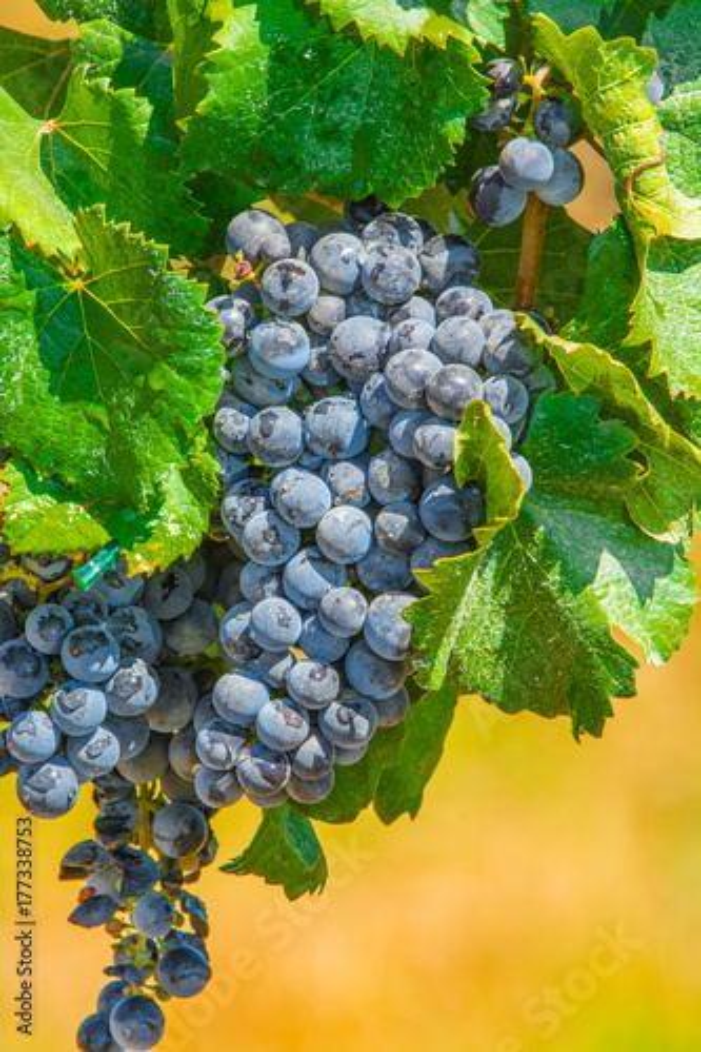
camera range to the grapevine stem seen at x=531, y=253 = 37.1 centimeters
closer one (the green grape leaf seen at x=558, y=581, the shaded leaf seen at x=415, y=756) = the green grape leaf
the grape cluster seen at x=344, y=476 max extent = 13.9 centimeters
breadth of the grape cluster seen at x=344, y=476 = 7.1 centimeters
